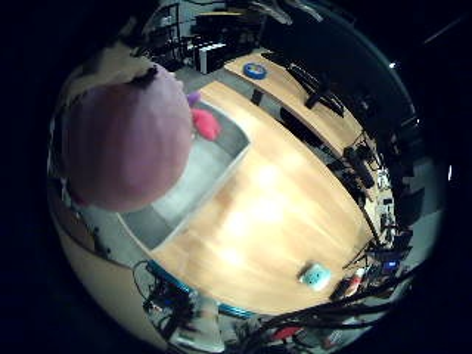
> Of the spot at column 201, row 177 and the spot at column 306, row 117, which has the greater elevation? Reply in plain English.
The one that's higher is the spot at column 306, row 117.
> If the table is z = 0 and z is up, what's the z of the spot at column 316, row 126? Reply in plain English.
Measured up from the table, the spot at column 316, row 126 is at 6.2cm.
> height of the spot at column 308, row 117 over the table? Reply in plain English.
Measured up from the table, the spot at column 308, row 117 is at 6.2cm.
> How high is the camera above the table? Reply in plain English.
The lens's height over the table is 36.9cm.
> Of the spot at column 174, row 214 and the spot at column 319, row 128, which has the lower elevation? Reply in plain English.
Of the spot at column 174, row 214 and the spot at column 319, row 128, the spot at column 174, row 214 is lower.
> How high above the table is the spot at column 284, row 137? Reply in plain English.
Relative to the table, the height of the spot at column 284, row 137 is 0.0cm.
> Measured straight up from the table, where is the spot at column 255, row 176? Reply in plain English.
The spot at column 255, row 176 is 0.0cm above the table.
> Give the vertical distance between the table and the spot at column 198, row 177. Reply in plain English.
Relative to the table, the height of the spot at column 198, row 177 is 1.6cm.
